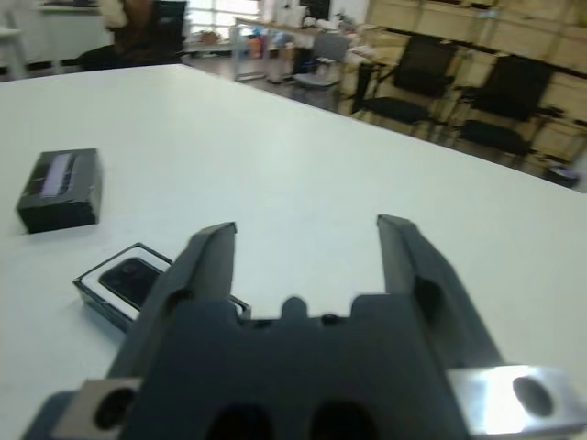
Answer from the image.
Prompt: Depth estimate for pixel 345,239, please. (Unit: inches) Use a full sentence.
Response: The camera sees pixel 345,239 at a depth of 10.7 inches.

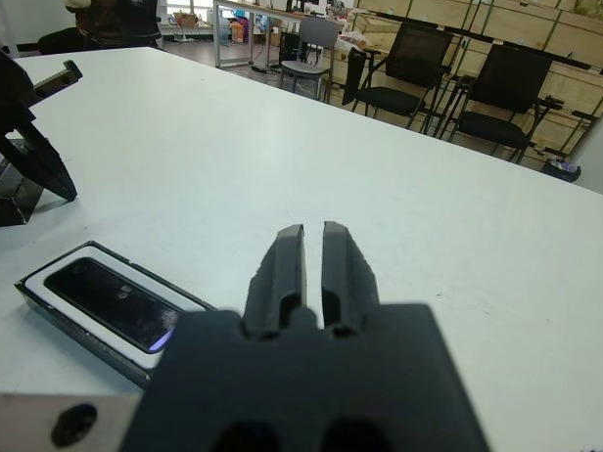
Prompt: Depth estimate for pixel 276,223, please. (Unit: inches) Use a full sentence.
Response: The camera sees pixel 276,223 at a depth of 10.7 inches.

